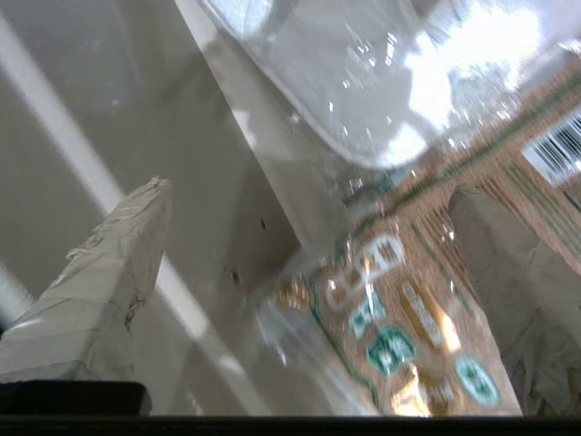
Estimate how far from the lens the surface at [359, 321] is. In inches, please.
About 11 in.
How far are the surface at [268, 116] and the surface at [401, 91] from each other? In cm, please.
About 10 cm.
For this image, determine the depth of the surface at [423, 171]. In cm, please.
About 27 cm.
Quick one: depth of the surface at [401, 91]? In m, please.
About 0.24 m.
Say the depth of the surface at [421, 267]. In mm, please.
About 265 mm.
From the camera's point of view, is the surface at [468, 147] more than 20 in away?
No.
